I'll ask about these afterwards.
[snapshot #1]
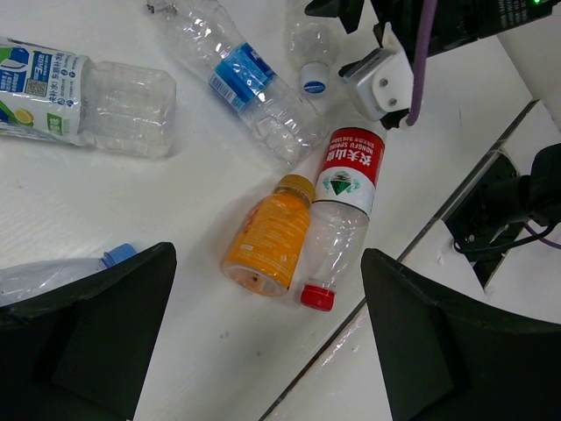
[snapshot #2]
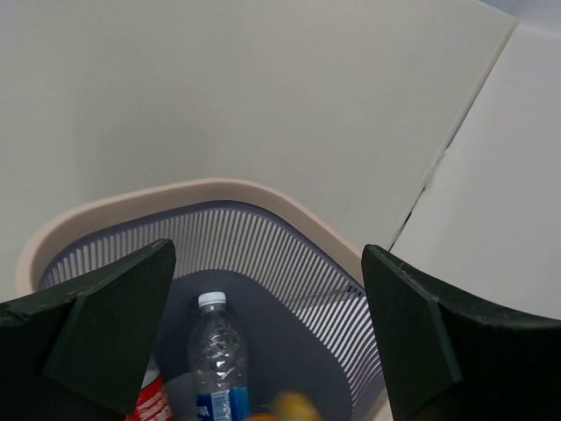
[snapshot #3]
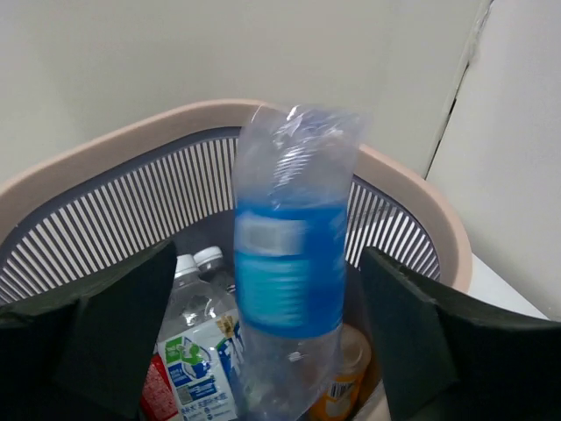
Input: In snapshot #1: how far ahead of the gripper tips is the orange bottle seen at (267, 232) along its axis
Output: approximately 3.8 in
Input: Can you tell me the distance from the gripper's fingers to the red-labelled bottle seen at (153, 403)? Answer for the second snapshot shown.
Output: approximately 9.7 in
